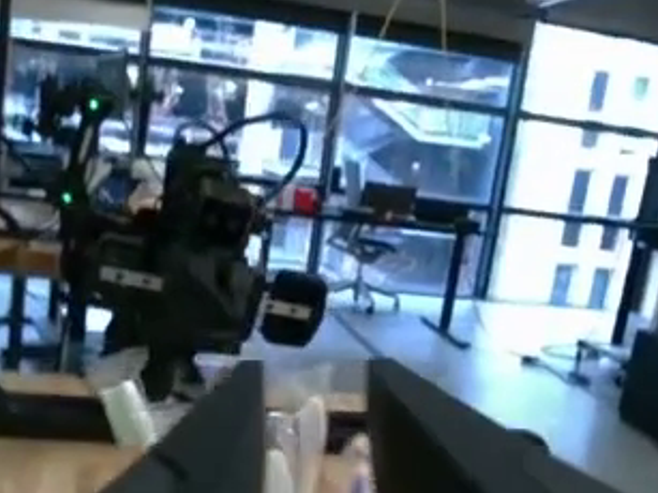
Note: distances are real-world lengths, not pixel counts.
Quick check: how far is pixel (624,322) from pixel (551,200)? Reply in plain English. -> It comes to 1.03 m.
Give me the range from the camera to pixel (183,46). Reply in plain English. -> Approximately 4.39 m.
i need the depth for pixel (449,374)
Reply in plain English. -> Estimated at 3.65 m.
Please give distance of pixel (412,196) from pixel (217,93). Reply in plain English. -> Roughly 1.40 m in a straight line.
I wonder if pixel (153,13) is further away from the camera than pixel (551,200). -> no
